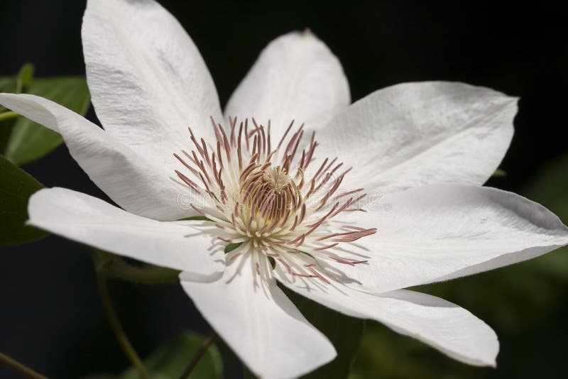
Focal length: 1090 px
Which one is more distant from the lens: the surface at (90, 136) or the green leaf at (37, 134)?
the green leaf at (37, 134)
Judging by depth only, is the white petal at (410, 318) nearer to the viewer than the surface at (175, 46)?
yes
Depth estimate for the creamy flower core at (273, 199), please. No need to be exact.
26 cm
How far away does the surface at (28, 150) sit from the point where this was shot? No need to be exact.
26 cm
Please report the distance between the lens and the surface at (276, 206). No need to be exact.
26 cm
what is distance between the creamy flower core at (273, 199) and the white petal at (410, 318)
No need to be exact.
5 cm
